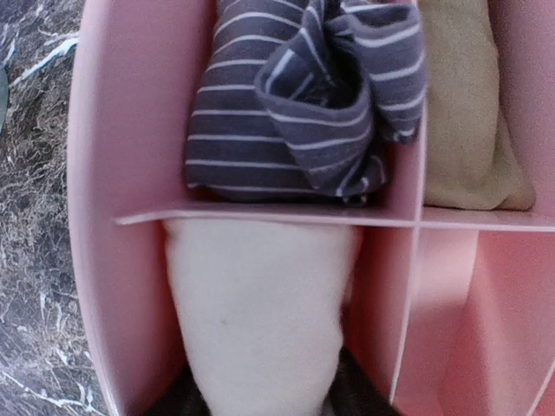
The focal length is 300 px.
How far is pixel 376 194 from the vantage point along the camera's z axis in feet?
0.224

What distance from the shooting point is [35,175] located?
142 millimetres

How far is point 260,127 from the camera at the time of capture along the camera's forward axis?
0.063 m

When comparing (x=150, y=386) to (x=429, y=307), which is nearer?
(x=150, y=386)

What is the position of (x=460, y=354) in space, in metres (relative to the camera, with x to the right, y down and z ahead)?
(0.093, 0.071, 0.113)

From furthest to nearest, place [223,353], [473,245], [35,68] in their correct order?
[35,68]
[473,245]
[223,353]

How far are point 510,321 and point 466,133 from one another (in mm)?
75

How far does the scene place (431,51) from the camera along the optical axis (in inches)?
2.51

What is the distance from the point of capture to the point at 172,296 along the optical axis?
0.224 feet

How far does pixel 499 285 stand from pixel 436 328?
1.61 inches

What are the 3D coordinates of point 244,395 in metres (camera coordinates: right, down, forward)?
(-0.006, 0.044, 0.060)

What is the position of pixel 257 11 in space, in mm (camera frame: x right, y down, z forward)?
(-3, -48, 62)

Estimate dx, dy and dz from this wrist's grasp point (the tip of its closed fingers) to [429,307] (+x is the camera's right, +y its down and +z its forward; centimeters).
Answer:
(7.4, -0.6, 2.6)

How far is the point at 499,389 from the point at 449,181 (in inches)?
3.51

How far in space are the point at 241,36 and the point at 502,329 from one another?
13.5 cm

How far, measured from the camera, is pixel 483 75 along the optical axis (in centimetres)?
6.5

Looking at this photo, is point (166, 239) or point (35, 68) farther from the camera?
point (35, 68)

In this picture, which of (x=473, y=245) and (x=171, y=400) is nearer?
(x=171, y=400)

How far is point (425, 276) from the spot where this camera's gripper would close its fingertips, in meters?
0.076

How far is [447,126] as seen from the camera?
0.070m

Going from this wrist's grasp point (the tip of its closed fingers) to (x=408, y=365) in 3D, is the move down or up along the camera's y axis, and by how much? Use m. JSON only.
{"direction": "down", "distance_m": 0.027}

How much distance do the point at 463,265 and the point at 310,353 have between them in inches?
3.76

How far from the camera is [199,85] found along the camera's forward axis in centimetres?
7.3

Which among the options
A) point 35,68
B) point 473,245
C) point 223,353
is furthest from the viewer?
point 35,68

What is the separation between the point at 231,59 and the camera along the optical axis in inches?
2.57

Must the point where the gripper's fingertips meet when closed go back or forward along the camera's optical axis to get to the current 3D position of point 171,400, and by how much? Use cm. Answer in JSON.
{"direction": "back", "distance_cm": 3.3}

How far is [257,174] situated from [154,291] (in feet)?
0.116
